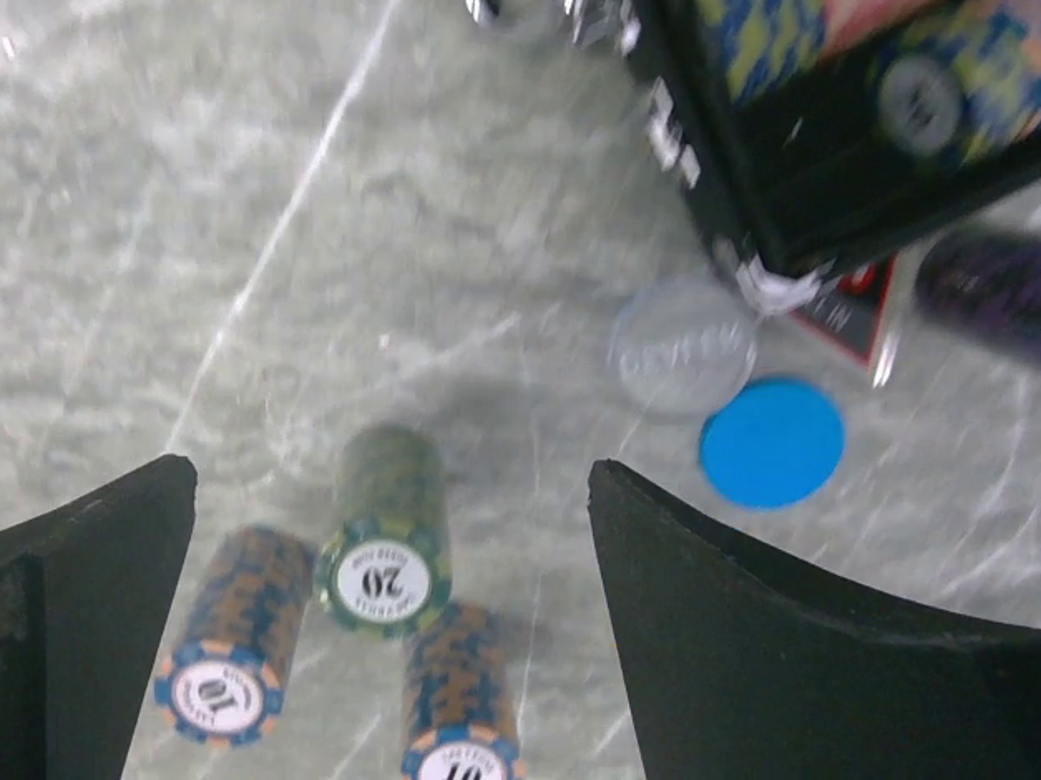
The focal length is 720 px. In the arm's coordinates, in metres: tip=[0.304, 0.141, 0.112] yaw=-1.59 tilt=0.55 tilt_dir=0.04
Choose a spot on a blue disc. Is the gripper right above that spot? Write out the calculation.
Blue disc: at (776, 435)
Going straight down, the gripper lands at: (412, 335)
Gap right in the picture ≈ 0.130 m
Gap up in the picture ≈ -0.036 m
Picture right, in the arm's axes = (cos(yaw), sin(yaw)) = (cos(-1.59), sin(-1.59)) = (-0.019, -1.000)
Picture up, in the arm's axes = (-sin(yaw), cos(yaw)) = (1.000, -0.019)
Move = gap right × picture right + gap up × picture up = 0.130 × (-0.019, -1.000) + (-0.036) × (1.000, -0.019) = (-0.038, -0.129) m
Target = tip + move = (0.304, 0.141) + (-0.038, -0.129) = (0.266, 0.012) m
Length of the move = √((-0.038)² + (-0.129)²) = 0.134 m
Lined up (within 0.02 m)? 0.134 ≥ 0.02, so no
